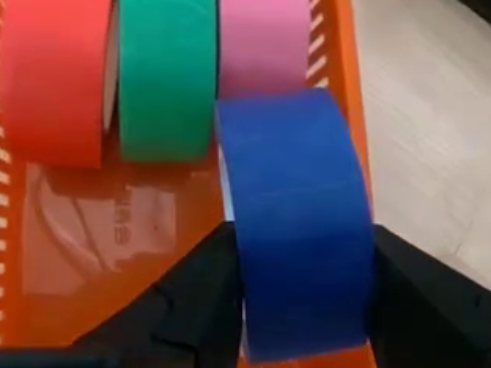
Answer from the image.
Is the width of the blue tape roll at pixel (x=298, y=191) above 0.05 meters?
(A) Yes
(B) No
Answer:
B
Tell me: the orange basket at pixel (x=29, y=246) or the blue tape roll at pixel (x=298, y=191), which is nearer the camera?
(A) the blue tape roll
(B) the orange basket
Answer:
A
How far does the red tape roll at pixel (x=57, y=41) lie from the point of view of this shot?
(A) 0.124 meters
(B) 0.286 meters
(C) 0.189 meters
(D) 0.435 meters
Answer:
A
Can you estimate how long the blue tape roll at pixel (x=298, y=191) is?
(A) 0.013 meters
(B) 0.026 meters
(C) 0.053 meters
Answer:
C
